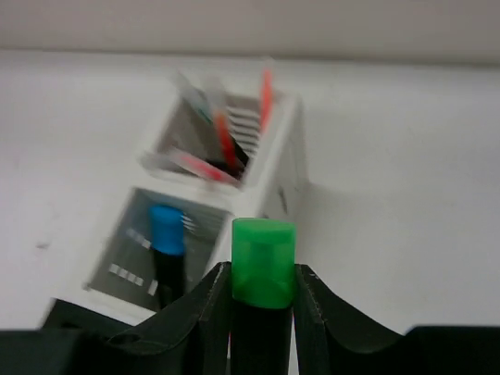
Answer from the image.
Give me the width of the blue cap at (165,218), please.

0.9 in

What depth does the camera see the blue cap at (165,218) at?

10.2 in

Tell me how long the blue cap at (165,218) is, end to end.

1.3 in

